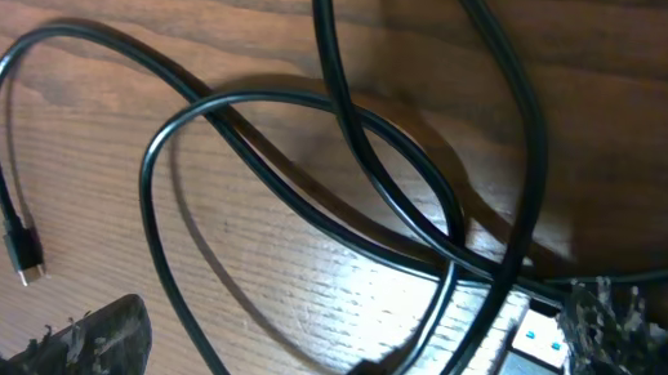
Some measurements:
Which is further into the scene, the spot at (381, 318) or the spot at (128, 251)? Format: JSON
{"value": "spot at (128, 251)"}
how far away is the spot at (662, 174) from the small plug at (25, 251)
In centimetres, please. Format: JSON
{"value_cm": 24.1}
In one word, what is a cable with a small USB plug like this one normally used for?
Charging
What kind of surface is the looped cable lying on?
A wooden surface
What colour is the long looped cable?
Black
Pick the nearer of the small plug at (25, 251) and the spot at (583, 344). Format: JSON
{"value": "spot at (583, 344)"}
